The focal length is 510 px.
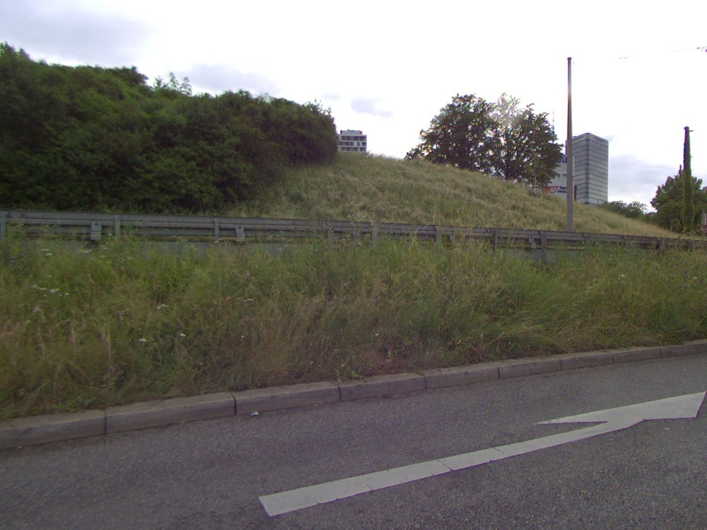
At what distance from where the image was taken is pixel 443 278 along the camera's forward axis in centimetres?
746

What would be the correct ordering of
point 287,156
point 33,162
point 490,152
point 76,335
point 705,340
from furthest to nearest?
point 490,152 → point 287,156 → point 33,162 → point 705,340 → point 76,335

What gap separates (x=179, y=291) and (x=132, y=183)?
16.9 metres

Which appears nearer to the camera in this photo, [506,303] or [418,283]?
[418,283]

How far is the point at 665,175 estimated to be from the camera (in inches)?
2756

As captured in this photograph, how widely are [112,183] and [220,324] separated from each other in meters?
18.1

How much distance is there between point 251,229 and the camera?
8.31m

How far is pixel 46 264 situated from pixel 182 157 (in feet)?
59.4

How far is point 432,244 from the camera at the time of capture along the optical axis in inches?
322

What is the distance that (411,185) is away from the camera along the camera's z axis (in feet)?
105

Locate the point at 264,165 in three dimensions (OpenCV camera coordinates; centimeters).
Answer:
(-460, -502, 2685)

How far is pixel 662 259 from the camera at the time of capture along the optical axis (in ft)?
30.5

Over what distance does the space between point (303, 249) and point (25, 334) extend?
138 inches

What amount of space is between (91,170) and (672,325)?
2065cm

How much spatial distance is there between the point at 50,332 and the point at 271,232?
2.79m

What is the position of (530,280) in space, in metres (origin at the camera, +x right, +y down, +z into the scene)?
(2.84, 0.25, 7.93)

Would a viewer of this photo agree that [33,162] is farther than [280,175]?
No

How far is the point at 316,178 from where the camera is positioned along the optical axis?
1173 inches

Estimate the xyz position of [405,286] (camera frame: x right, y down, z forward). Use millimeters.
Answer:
(773, 302, 7386)

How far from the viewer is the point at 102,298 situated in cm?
583

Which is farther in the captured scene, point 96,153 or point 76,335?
point 96,153

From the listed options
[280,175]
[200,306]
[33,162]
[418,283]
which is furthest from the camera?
[280,175]

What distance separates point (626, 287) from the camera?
8122 millimetres
